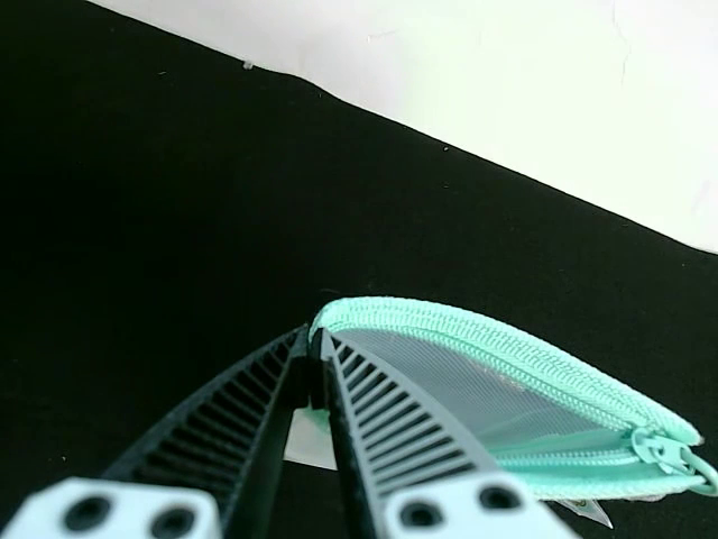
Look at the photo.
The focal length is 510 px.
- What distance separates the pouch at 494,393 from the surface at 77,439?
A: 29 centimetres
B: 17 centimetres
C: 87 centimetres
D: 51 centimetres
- B
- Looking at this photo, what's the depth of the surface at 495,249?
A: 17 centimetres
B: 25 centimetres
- B
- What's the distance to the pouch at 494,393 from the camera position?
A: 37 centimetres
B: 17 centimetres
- B
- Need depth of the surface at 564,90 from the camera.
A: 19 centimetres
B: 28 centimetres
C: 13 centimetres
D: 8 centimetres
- B
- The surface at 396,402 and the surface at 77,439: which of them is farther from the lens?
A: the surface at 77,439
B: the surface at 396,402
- A
